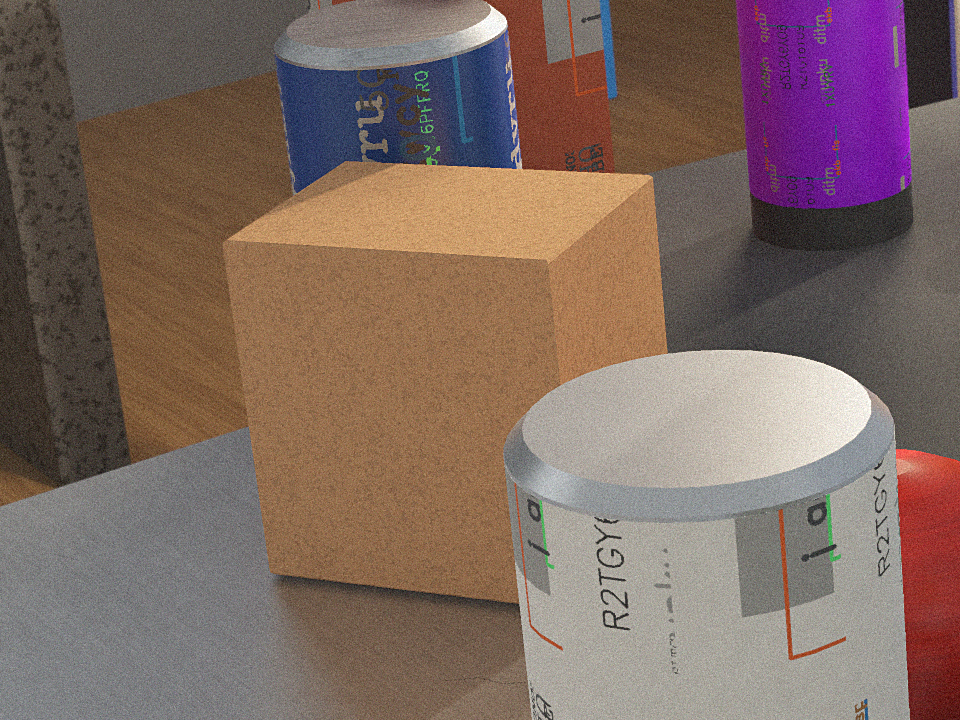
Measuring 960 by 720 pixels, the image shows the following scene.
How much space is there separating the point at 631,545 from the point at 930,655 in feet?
0.383

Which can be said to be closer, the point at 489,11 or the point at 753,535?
the point at 753,535

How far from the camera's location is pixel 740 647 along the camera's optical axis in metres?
0.500

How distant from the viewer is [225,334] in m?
3.360

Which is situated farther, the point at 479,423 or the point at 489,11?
the point at 489,11

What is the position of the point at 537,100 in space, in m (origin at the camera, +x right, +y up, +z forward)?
(0.018, 0.082, 0.876)

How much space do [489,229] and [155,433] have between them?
2.431 metres

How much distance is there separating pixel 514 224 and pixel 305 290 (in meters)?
0.055

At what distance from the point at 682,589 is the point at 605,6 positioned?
11.905 feet

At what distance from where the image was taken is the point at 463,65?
75.5cm

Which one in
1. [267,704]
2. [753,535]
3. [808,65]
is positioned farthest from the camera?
[808,65]

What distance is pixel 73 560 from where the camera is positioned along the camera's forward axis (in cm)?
75.6

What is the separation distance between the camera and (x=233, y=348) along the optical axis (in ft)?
10.866

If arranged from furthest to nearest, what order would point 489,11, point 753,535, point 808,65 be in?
1. point 808,65
2. point 489,11
3. point 753,535

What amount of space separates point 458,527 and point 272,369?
0.062 m

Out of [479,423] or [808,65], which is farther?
[808,65]

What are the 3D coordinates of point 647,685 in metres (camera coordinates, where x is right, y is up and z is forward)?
(0.031, -0.059, 0.505)

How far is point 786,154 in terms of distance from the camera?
91.5 cm

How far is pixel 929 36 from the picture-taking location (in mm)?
3193

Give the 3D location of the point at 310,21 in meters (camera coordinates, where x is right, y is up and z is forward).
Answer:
(-0.048, 0.096, 0.784)

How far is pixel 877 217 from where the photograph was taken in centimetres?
92.1

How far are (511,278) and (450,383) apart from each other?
0.115 feet

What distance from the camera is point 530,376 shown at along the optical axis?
67.3 cm
